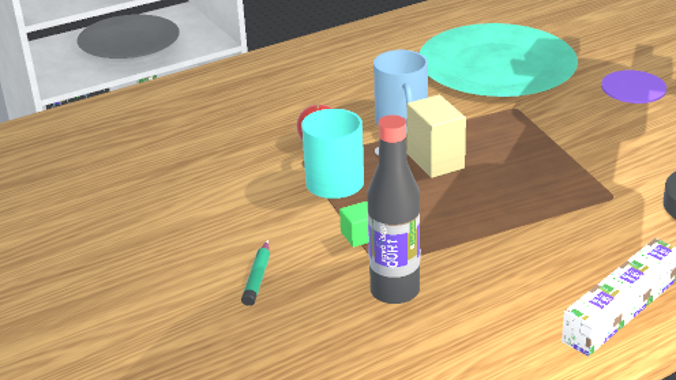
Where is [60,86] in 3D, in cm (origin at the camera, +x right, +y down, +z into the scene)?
(-63.6, -23.9, 271.1)

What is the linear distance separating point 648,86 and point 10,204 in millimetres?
955

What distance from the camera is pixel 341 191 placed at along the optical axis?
1532 mm

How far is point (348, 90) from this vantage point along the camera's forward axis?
70.43 inches

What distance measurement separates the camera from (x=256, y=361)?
127.8 cm

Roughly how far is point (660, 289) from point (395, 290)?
31.5 centimetres

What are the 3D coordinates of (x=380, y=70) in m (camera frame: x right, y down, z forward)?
(0.061, -0.171, 1.633)

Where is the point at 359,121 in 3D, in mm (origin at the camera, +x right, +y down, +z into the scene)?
(28, -91, 1525)

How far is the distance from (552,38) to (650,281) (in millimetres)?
685

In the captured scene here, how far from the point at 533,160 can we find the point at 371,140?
0.778ft

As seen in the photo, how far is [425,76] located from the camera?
164.6 centimetres

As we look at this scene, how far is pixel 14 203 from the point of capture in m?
1.562

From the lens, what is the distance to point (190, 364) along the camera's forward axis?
4.199 feet

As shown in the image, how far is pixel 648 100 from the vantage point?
1.722m

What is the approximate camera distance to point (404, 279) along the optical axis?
133.1cm

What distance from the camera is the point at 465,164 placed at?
159.5 cm
